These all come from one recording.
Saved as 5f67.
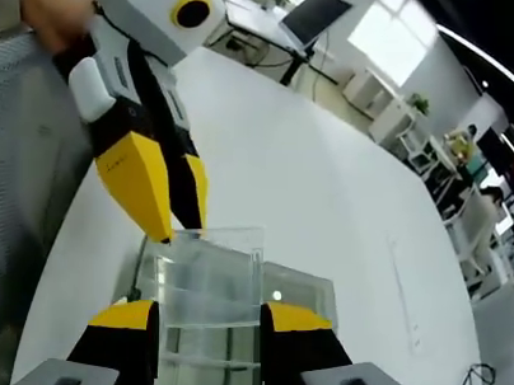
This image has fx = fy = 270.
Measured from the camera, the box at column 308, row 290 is 30 cm away.
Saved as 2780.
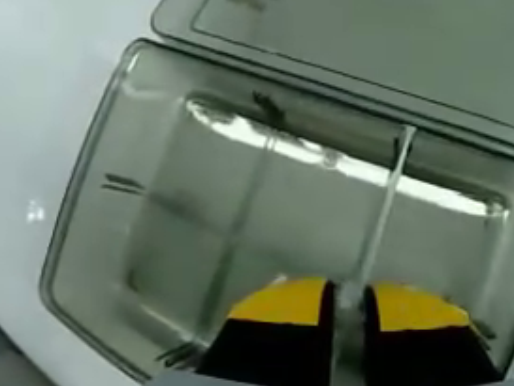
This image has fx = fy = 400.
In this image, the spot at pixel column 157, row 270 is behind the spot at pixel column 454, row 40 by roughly 6 cm.
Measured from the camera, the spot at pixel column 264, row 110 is 16 cm away.
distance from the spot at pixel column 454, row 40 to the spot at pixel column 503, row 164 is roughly 5 cm
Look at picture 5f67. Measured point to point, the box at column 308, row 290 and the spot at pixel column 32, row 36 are 39 cm apart.
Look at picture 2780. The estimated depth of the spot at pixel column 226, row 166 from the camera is 17 cm.
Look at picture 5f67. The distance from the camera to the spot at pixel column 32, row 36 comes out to 14 cm.
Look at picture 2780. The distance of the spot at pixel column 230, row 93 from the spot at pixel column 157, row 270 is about 9 cm.
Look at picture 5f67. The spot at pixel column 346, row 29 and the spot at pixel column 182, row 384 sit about 503 cm from each other.
